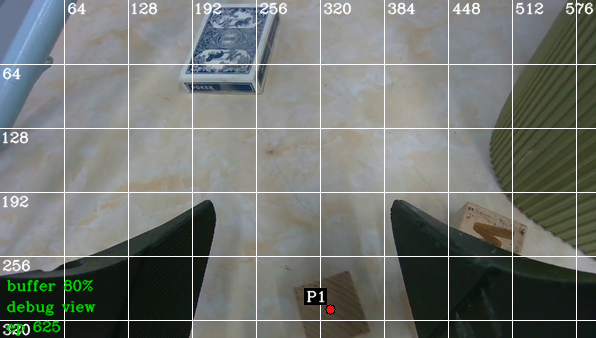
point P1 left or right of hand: right
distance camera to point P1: 5.7 in
